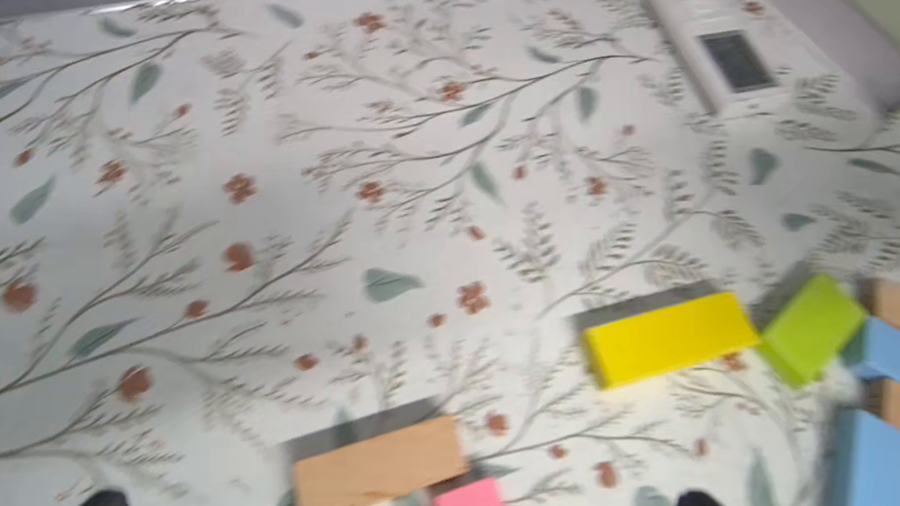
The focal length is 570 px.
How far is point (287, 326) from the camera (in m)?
0.288
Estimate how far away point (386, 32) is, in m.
0.389
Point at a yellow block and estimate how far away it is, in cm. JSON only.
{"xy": [676, 337], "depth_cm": 29.3}
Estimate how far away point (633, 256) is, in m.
0.328
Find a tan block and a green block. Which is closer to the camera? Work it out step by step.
Tan block: pixel (373, 470), depth ≈ 24.8 cm
Green block: pixel (816, 323), depth ≈ 30.5 cm
Compare the depths: 24.8 < 30.5
Closer to the camera: tan block
